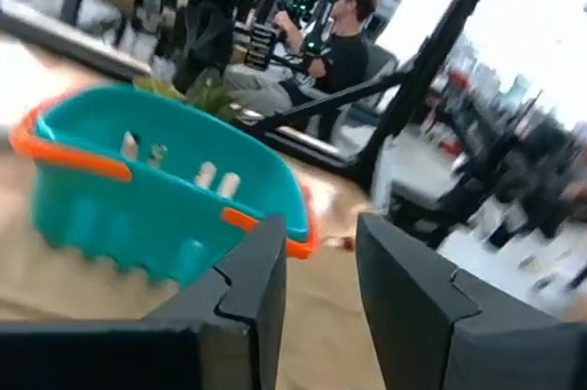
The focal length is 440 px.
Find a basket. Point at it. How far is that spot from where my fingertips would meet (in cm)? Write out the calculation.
Where the fingertips would meet: at (329, 236), depth ≈ 11.0 cm
Basket: at (157, 209), depth ≈ 29.6 cm
Forward = object depth - fingertip depth = 29.6 - 11.0 = 18.6 cm
Right of the fingertips ≈ -10.0 cm
Down from the fingertips ≈ 1.4 cm
Total distance = sqrt(forward^2 + right^2 + down^2) = sqrt(18.6^2 + (-10.0)^2 + 1.4^2) = 21.2 cm
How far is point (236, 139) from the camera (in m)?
0.438
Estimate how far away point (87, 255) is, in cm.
32.6
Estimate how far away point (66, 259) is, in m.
0.316
